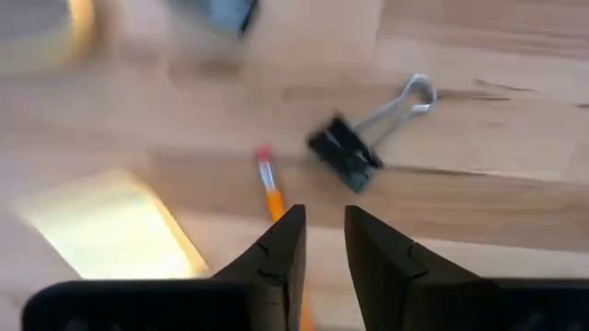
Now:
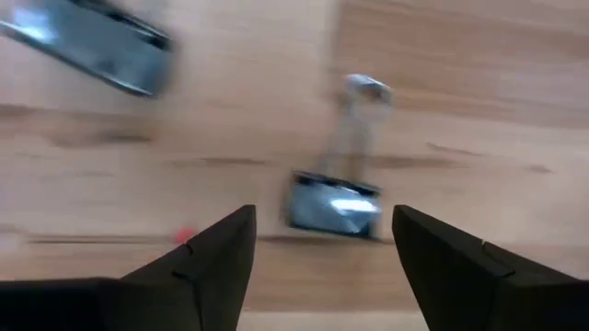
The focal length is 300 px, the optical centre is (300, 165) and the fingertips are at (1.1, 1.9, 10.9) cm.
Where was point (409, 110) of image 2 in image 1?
[457, 49]
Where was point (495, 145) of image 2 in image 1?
[546, 82]
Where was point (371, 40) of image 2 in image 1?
out of view
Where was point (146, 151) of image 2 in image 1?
[235, 84]
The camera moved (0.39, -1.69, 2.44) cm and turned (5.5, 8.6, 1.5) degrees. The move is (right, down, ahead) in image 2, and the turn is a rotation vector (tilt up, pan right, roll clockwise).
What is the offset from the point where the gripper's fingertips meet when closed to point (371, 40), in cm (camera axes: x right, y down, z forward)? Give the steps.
Same point in image 1: out of view, so can't triangulate
Depth ≈ 9.3 cm
Right of the camera = (x - centre x) * depth / focal length = (371 - 300) * 9.3 / 300 = 2.2 cm
Down from the camera = (y - centre y) * depth / focal length = (40 - 165) * 9.3 / 300 = -3.9 cm
From the fingertips = (right, down, depth) - fingertips = (2.2, -3.9, 9.3) - (1.1, 1.9, 10.9) = (1.1, -5.8, -1.6) cm
If I closed now, would that point be between the fingertips? no
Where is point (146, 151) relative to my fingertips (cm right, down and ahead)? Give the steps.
Same point in image 1: (235, 84)
Lens distortion: small
Corrected for the turn = (235, 84) rotated by (-5.5, -8.6, -1.5) degrees = (186, 114)
Parallax in x = 186 - 146 = 40 px
Pixels from centre = 186 - 300 = -114 px
Depth = (focal length * move right - pixels from centre * move ahead) / parallax = (300 * 0.39 - (-114) * 2.44) / 40 = (117 - (-278.16)) / 40 = 395.16 / 40 = 9.9 cm
Right of the camera = (x - centre x) * depth / focal length = (146 - 300) * 9.9 / 300 = -5.1 cm
Down from the camera = (y - centre y) * depth / focal length = (151 - 165) * 9.9 / 300 = -0.5 cm
From the fingertips = (right, down, depth) - fingertips = (-5.1, -0.5, 9.9) - (1.1, 1.9, 10.9) = (-6.2, -2.4, -1.0) cm
If I closed now, would that point be between the fingertips? no
